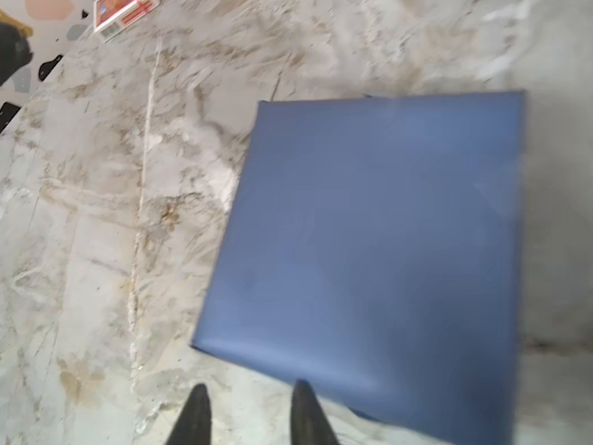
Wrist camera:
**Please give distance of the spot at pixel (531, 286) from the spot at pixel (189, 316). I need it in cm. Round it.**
About 21 cm

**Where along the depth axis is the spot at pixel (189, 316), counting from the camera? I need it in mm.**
About 284 mm

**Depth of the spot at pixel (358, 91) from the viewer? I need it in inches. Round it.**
About 12 in

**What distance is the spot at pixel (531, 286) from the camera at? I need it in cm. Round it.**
About 22 cm

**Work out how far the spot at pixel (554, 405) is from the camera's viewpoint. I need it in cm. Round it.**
About 20 cm

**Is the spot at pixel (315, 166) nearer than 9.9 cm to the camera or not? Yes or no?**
No

